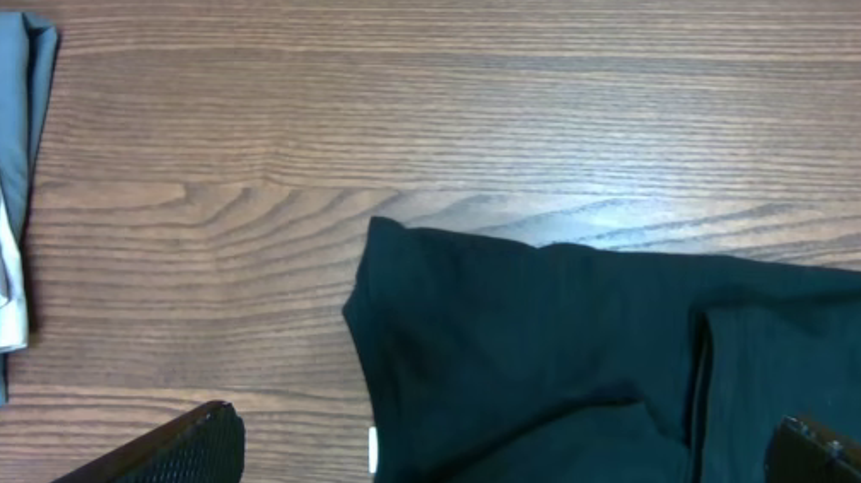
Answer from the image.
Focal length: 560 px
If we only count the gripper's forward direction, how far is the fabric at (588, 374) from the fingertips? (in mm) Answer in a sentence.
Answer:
Moving straight along its axis, the tool tip reaches the level of the fabric at (588, 374) after 183 mm.
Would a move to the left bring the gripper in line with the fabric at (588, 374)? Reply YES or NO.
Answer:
NO
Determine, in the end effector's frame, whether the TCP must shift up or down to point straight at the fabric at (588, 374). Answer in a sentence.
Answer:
In the tool frame, pointing straight at the fabric at (588, 374) requires the gripper to move down.
